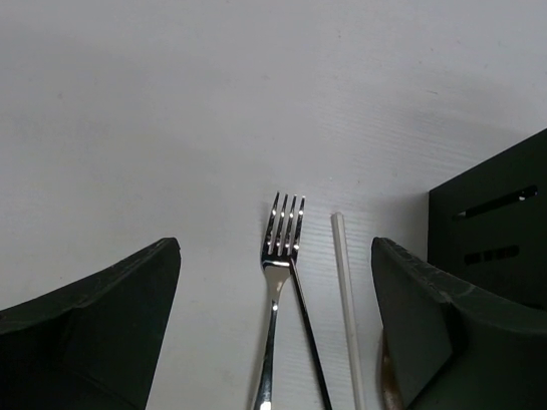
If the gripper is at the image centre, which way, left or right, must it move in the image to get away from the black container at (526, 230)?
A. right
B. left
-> B. left
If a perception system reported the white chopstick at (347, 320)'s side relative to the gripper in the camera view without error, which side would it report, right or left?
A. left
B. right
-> B. right
